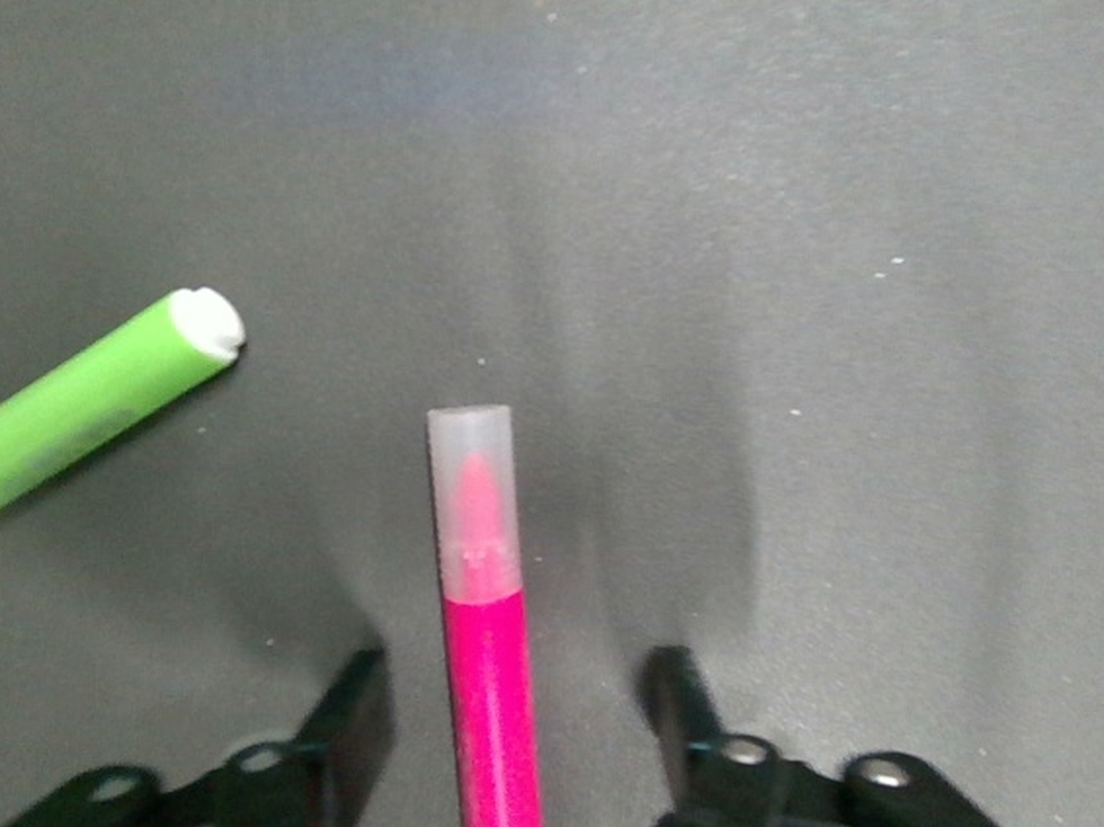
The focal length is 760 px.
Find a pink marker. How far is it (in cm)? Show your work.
Location: (484, 679)
Opposite edges: (447, 653), (526, 647)
Size in the image = √((526 - 447)² + (653 - 647)²) = 79 px
Actual size ≈ 1.5 cm
Distance from the camera = focal length × actual size / size in the image = 760 × 1.5 / 79 = 14.4 cm
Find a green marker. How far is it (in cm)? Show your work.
Location: (78, 414)
Opposite edges: (53, 369), (101, 445)
Size in the image = √((101 - 53)² + (445 - 369)²) = 90 px
Actual size ≈ 1.6 cm
Distance from the camera = focal length × actual size / size in the image = 760 × 1.6 / 90 = 13.5 cm
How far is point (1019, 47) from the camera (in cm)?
13.5
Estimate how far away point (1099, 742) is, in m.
0.15
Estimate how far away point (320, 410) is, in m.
0.14
